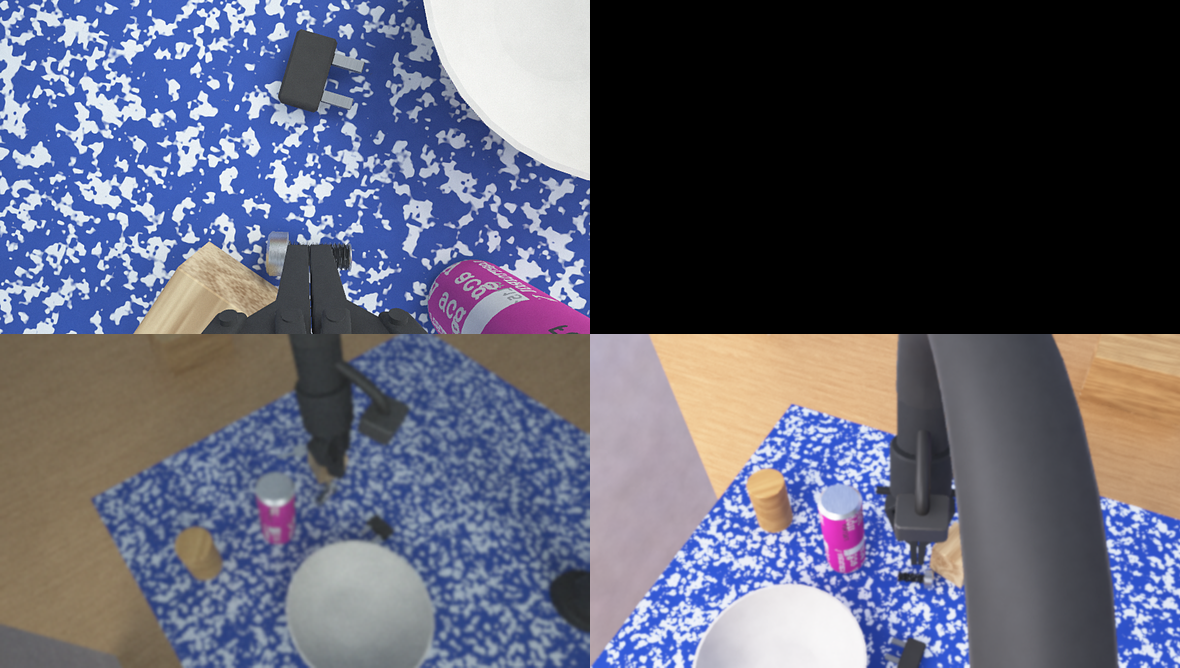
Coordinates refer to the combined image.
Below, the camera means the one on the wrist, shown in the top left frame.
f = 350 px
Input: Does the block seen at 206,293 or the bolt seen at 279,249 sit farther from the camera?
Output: The bolt is farther.
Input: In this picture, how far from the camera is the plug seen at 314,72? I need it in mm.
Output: The depth is 198 mm.
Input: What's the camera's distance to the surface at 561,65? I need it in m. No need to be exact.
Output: 0.20 m or so.
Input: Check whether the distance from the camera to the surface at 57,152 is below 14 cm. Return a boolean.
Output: False
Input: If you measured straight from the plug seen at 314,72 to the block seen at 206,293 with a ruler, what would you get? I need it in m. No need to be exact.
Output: About 0.13 m, straight-line.
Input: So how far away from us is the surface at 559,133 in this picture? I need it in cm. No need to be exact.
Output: Around 19 cm.
